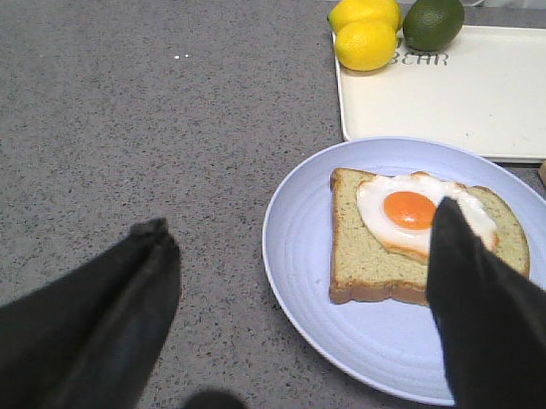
Would you mind estimating how wide the lemon at pixel [366, 43] is in cm? A rough figure will do. Answer in JSON.
Answer:
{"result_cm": 7}
Let me know the depth of the tray at pixel [509, 95]. (in cm) A rough figure will do. Answer in JSON.
Answer:
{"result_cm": 55}
Distance between the bread at pixel [368, 274] and the tray at pixel [509, 95] please
(in cm) A rough figure will do. Answer in JSON.
Answer:
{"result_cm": 32}
The bread vs the lemon at pixel [366, 43], which is nearer the lens? Answer in JSON.
Answer:
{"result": "bread"}
